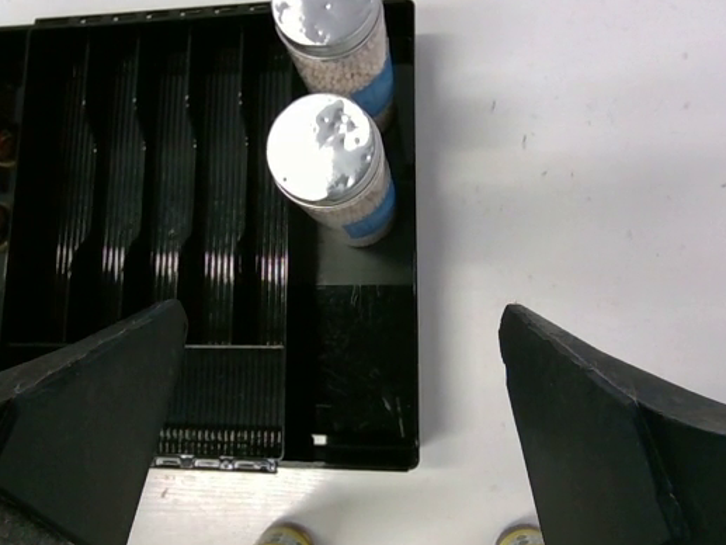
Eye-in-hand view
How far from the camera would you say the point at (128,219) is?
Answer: 43.3 cm
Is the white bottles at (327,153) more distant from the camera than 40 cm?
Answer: nope
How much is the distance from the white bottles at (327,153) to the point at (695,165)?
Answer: 29.3 cm
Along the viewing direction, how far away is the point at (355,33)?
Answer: 27.9 cm
